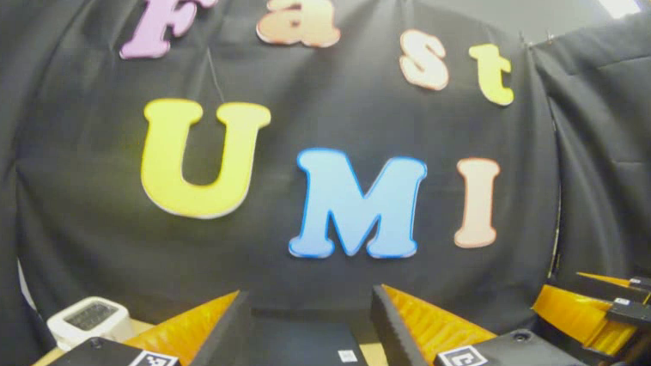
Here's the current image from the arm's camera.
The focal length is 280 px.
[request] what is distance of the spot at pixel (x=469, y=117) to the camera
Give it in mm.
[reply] 656 mm.
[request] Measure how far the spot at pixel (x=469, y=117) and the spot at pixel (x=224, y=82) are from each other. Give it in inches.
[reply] 25.0 in.
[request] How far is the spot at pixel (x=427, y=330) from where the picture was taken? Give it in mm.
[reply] 94 mm.
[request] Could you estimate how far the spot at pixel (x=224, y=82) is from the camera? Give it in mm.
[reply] 557 mm.
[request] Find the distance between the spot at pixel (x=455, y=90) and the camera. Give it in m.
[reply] 0.658 m.
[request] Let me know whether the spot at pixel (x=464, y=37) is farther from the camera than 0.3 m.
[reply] Yes.
